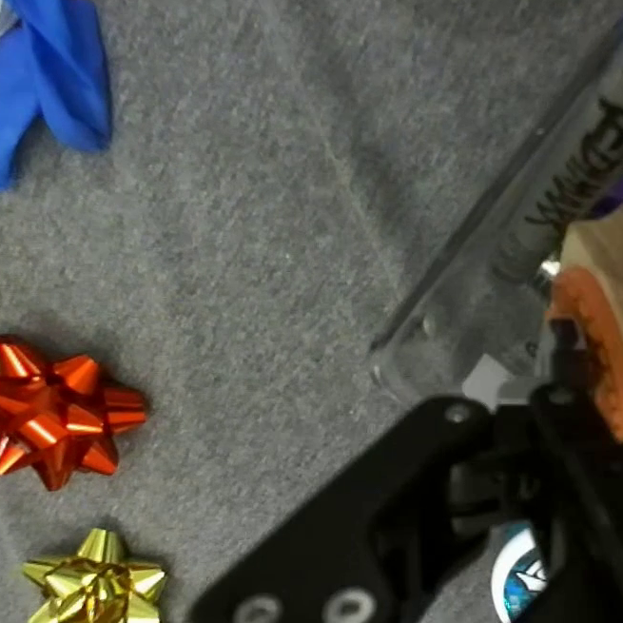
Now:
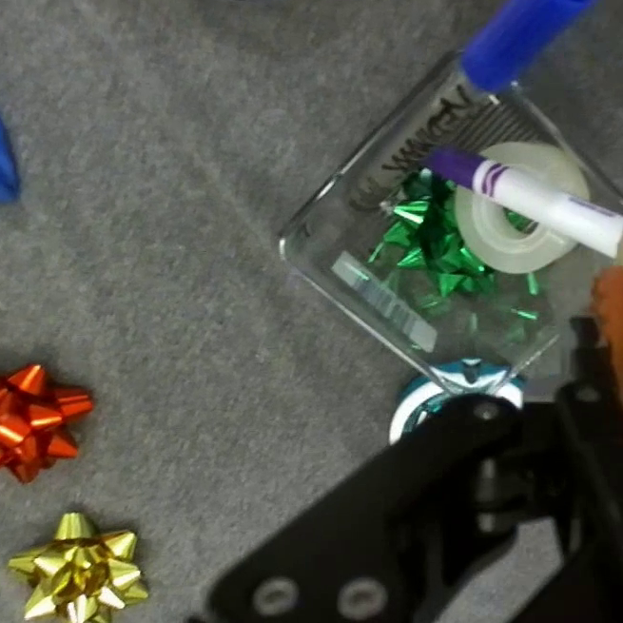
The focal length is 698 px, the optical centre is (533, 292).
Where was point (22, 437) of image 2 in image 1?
[55, 438]
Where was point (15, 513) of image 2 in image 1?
[46, 506]
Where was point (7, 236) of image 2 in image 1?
[88, 193]
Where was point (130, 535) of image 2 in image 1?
[160, 573]
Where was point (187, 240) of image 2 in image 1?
[296, 248]
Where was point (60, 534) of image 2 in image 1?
[83, 550]
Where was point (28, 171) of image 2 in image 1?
[124, 118]
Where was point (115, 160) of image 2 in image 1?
[229, 126]
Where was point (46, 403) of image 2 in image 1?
[90, 406]
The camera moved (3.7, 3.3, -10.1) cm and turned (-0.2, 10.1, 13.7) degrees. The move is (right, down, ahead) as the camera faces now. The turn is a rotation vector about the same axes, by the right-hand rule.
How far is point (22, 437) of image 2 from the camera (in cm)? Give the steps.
Match in image 1: (55, 438)
Lens distortion: small
With the camera's turn undone = (55, 438) rotated by (0.2, -10.1, -13.7) degrees = (-92, 598)
Parallax in y = 598 - 437 = 161 px
Pixels from centre = 598 - 292 = 306 px
Depth = (focal length × move down - pixels from centre × move ahead) / parallax = (698 × 3.3 - 306 × (-10.1)) / 161 = (2303.4 - (-3090.6)) / 161 = 5394 / 161 = 33.5 cm
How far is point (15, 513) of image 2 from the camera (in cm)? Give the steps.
Match in image 1: (46, 506)
Lens distortion: small
With the camera's turn undone = (46, 506) rotated by (0.2, -10.1, -13.7) degrees = (-83, 677)
Parallax in y = 677 - 513 = 164 px
Pixels from centre = 677 - 292 = 385 px
Depth = (focal length × move down - pixels from centre × move ahead) / parallax = (698 × 3.3 - 385 × (-10.1)) / 164 = (2303.4 - (-3888.5)) / 164 = 6191.9 / 164 = 37.8 cm
